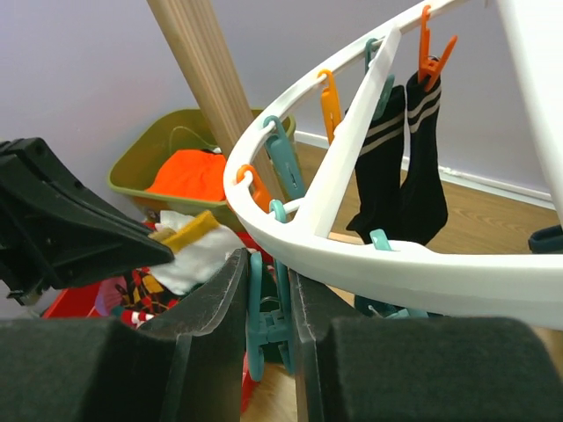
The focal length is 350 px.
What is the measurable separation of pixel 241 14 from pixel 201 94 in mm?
602

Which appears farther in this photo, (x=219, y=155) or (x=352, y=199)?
(x=219, y=155)

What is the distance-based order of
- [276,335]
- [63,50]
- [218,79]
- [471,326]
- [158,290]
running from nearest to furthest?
[471,326] → [276,335] → [218,79] → [158,290] → [63,50]

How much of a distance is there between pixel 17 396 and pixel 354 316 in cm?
6.5

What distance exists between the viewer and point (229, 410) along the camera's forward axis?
8.6 cm

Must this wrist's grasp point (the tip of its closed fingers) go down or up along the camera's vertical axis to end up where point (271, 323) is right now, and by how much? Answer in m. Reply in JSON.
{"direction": "down", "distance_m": 0.025}

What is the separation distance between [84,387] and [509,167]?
767 millimetres

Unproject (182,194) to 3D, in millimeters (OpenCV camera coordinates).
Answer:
(-213, -38, 724)

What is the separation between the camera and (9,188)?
0.203m

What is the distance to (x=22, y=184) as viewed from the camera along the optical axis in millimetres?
211

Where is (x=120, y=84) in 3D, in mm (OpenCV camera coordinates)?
(-361, -284, 759)

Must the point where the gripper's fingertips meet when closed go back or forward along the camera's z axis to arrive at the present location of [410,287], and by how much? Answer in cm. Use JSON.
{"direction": "back", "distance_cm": 5.6}

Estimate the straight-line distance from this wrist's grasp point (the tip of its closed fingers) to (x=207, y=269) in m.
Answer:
0.138

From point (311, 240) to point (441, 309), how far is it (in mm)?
41

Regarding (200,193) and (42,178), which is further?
(200,193)

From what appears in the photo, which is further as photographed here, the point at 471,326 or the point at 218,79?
the point at 218,79

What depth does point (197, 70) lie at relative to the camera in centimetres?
27.0

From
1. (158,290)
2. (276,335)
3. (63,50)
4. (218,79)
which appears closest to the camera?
(276,335)

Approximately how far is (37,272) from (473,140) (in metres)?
0.700

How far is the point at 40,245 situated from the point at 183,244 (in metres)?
0.092

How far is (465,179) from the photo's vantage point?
69.9 centimetres

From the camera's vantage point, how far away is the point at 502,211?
62.6cm

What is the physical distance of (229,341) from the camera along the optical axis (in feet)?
0.281

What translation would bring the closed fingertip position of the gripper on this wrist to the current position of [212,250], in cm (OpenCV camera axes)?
(-4.9, 0.9, 11.9)

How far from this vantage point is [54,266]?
23.7 centimetres

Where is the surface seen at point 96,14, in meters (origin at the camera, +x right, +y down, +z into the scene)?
(-0.373, -0.395, 0.678)

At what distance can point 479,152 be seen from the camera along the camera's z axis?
0.663 meters
